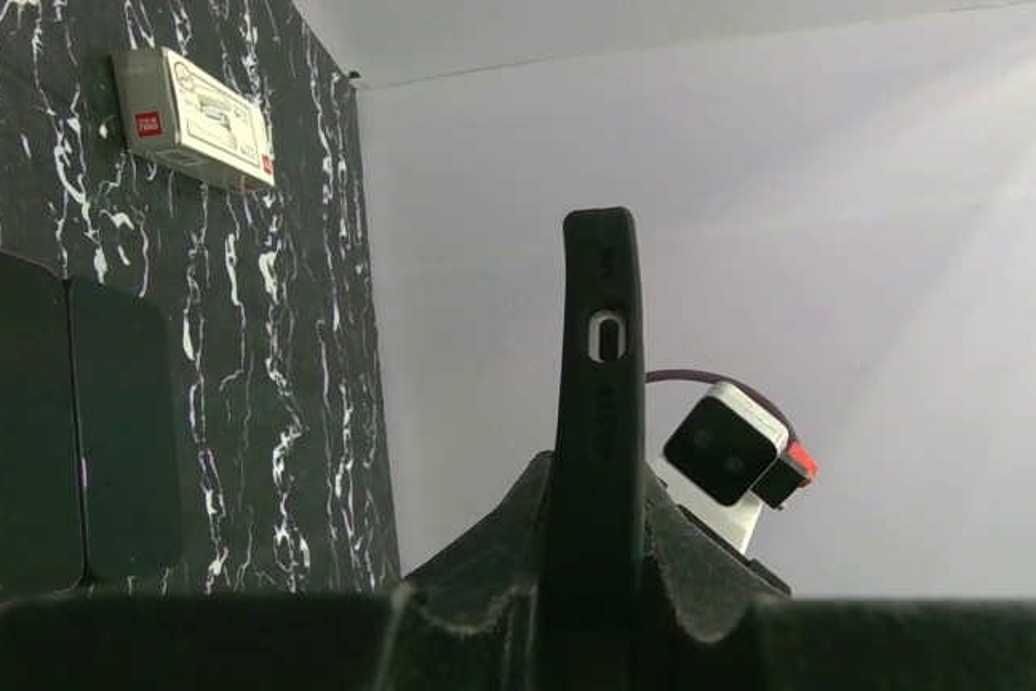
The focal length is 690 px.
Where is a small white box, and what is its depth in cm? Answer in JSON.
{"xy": [195, 127], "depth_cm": 40.1}
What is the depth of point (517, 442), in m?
0.794
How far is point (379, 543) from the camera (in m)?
0.695
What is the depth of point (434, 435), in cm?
79.7
